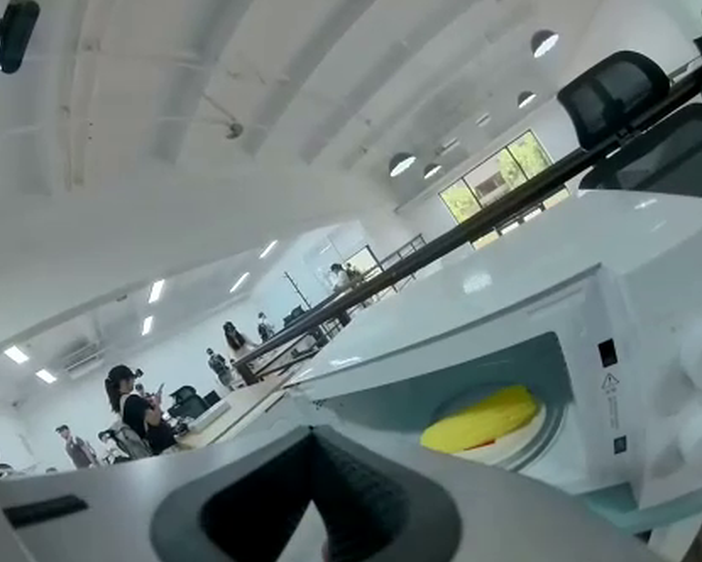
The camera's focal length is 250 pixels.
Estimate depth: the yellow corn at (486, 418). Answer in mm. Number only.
270
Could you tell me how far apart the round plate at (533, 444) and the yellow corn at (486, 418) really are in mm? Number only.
64
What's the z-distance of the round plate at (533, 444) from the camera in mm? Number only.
232
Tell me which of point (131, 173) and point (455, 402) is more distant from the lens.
point (131, 173)
